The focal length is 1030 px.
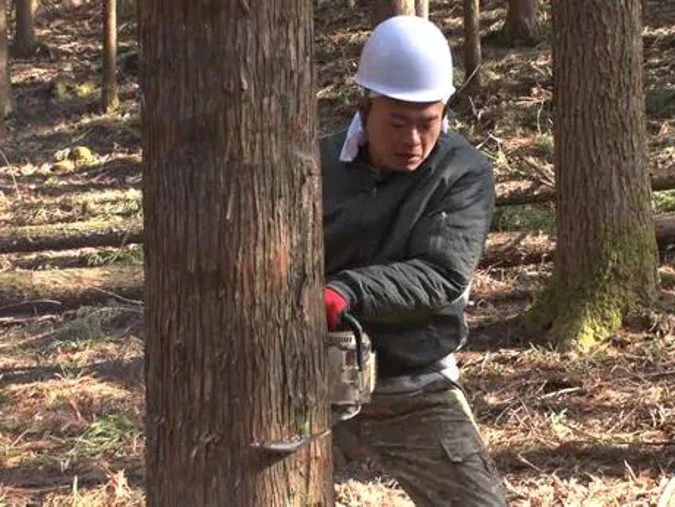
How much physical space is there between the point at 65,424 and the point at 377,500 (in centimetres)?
212

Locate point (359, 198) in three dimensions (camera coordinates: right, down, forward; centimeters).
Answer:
(6, -15, 285)

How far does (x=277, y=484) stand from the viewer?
2.25m

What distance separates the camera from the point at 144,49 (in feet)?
7.16

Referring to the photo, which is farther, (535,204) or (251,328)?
(535,204)

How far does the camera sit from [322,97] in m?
16.8

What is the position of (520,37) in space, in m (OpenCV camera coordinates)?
(3.00, -3.54, 16.87)

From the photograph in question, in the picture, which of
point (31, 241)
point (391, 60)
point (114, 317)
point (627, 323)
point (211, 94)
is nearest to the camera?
point (211, 94)

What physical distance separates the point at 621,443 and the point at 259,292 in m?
3.32

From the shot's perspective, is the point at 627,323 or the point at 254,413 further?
the point at 627,323

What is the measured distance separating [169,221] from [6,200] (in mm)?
12722

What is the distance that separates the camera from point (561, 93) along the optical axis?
20.7ft

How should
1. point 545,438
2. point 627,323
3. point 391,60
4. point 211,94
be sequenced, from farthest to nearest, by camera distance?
point 627,323 > point 545,438 > point 391,60 > point 211,94

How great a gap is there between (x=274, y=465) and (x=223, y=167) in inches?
25.6

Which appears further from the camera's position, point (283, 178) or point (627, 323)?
point (627, 323)

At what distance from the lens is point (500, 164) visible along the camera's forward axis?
9857mm

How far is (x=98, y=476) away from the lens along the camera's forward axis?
498cm

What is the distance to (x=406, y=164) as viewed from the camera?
2786 millimetres

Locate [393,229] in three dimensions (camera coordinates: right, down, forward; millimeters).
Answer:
(153, -66, 2840)

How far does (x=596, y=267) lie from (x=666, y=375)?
82 centimetres

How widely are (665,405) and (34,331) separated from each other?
487cm

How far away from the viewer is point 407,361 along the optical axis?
9.61ft

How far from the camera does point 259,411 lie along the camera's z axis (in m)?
2.20
